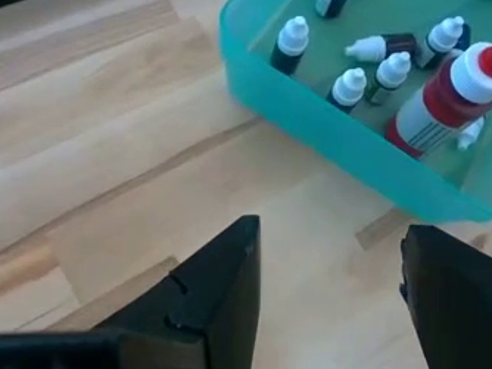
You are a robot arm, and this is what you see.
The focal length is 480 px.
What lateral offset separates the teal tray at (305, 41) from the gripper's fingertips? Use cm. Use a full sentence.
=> The lateral offset of the teal tray at (305, 41) from the gripper fingertips is 0.4 centimetres left.
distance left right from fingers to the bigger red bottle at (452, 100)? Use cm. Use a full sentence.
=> The sideways correction needed to align the end effector with the bigger red bottle at (452, 100) is 7.0 centimetres right.
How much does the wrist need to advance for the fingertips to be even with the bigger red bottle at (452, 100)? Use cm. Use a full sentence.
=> The axial distance from the jaws to the bigger red bottle at (452, 100) is 14.2 centimetres.
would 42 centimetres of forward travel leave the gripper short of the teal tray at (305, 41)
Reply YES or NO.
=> NO
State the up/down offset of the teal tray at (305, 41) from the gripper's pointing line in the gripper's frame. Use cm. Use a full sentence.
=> On the wrist cam picture, the teal tray at (305, 41) is away from where the fingers aim, vertically, by 2.2 centimetres up.
